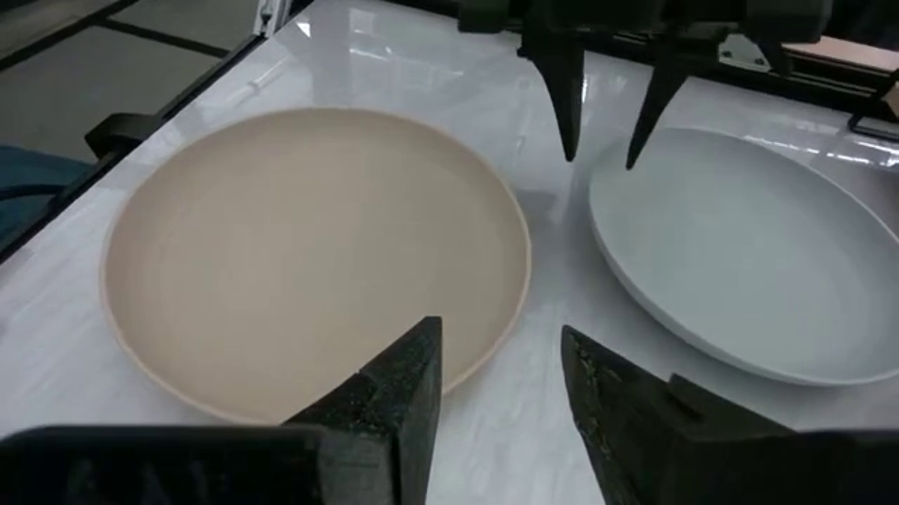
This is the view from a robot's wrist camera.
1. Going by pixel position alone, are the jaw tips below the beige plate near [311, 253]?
Yes.
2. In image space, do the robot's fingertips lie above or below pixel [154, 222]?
The robot's fingertips appear below pixel [154, 222] in the image.
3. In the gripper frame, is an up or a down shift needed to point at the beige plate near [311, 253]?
Go down.
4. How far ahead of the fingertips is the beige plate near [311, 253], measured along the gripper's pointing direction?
0.130 m in the pointing direction.
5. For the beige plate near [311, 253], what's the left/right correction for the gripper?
0.085 m to the left, approximately.
